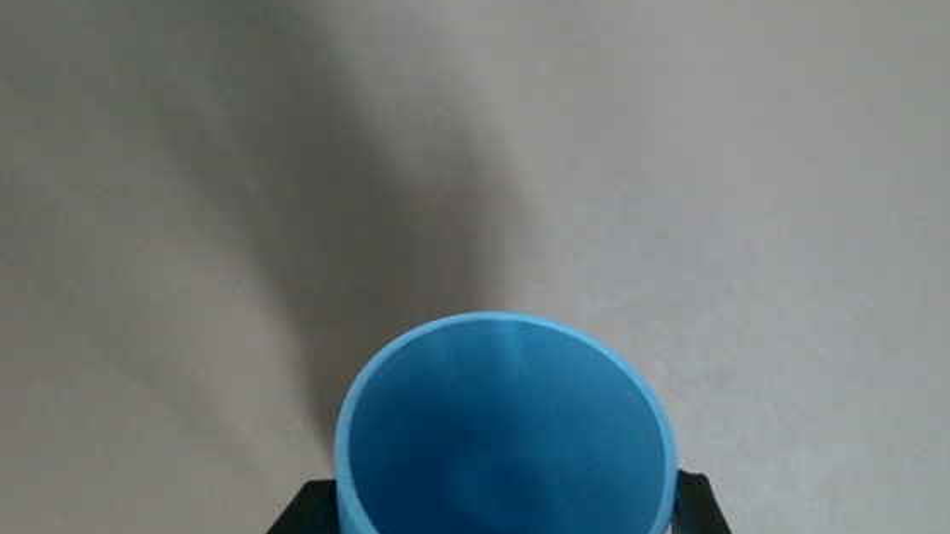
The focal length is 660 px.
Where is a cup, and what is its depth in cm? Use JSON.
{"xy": [505, 464], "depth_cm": 19.2}
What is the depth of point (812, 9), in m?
0.243
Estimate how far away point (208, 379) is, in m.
0.248
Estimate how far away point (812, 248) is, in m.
0.257
